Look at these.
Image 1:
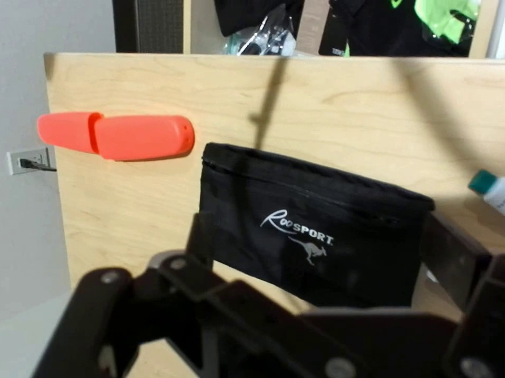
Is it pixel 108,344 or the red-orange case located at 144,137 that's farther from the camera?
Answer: red-orange case located at 144,137
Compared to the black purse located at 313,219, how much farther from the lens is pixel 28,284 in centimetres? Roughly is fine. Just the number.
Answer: 106
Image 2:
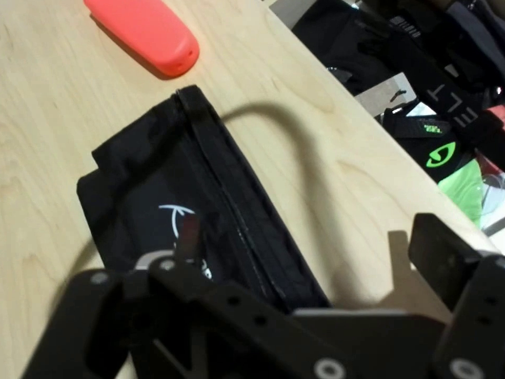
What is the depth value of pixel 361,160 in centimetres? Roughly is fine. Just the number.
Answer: 20
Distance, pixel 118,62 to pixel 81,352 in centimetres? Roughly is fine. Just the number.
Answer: 25
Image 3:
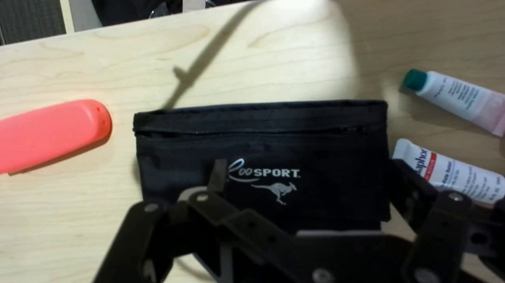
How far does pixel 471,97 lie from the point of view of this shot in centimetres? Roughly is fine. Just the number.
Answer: 17
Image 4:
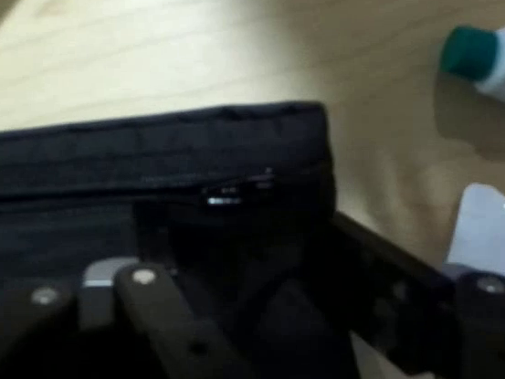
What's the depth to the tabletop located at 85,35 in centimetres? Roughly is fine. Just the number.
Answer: 17
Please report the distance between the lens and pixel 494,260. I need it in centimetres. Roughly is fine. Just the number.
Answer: 17
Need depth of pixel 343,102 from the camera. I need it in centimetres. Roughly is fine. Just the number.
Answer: 18
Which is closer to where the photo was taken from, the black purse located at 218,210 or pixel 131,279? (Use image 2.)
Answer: pixel 131,279
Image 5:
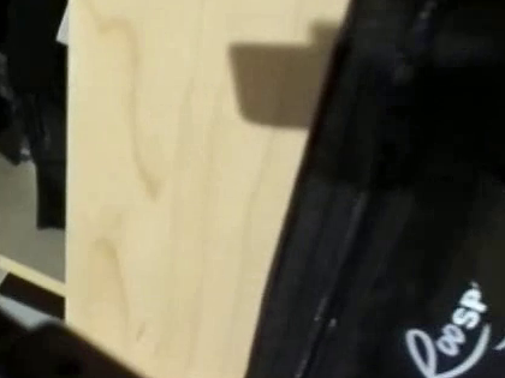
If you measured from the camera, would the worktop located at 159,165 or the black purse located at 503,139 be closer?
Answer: black purse
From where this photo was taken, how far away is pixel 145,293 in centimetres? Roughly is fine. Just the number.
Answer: 28
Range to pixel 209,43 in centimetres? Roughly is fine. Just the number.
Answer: 21
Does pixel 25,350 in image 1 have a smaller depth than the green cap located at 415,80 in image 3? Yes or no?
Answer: No.
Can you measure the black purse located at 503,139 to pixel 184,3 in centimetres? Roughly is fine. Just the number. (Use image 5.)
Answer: 7
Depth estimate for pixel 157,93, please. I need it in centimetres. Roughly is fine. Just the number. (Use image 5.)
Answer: 22
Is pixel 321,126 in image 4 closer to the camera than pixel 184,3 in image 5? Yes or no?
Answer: Yes.
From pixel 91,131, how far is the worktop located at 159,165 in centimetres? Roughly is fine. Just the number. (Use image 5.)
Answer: 2
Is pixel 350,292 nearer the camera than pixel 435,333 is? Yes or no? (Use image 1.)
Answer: No.
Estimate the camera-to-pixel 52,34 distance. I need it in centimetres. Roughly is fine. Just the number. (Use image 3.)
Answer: 111
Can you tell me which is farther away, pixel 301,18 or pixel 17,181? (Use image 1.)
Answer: pixel 17,181
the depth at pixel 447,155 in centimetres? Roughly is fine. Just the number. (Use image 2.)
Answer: 37
